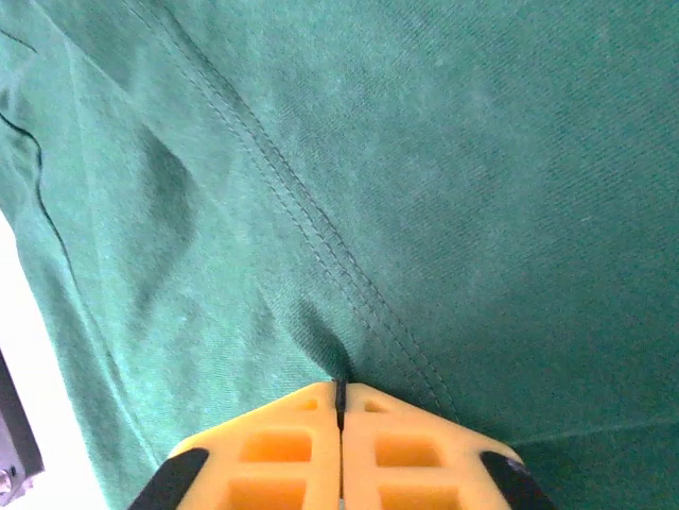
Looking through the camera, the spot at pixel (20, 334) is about 24.0 centimeters away.
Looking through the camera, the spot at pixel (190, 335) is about 13.3 centimeters away.
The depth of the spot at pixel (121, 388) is 16.4 centimeters.
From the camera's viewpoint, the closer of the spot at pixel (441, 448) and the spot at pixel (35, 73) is the spot at pixel (441, 448).
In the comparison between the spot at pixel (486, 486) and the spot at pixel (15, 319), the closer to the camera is the spot at pixel (486, 486).
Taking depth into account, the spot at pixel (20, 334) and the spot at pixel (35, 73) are 15.2 centimeters apart.
